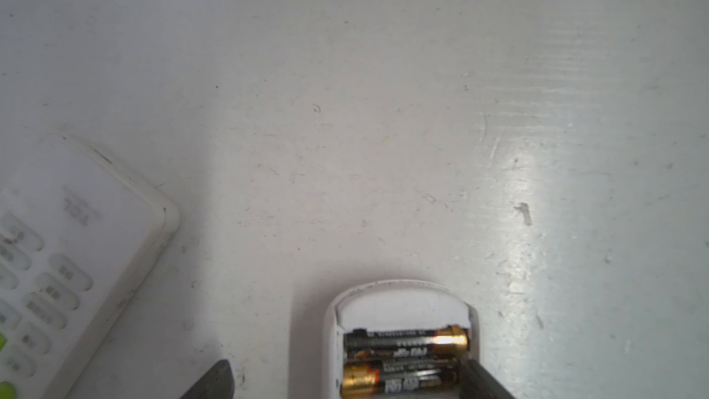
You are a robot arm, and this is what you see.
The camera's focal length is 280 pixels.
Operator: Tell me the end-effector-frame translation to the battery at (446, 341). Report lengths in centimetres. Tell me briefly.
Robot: 3cm to the right, 1cm up and 0cm forward in the hand's frame.
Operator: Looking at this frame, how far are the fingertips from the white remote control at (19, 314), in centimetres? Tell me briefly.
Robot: Distance is 12cm.
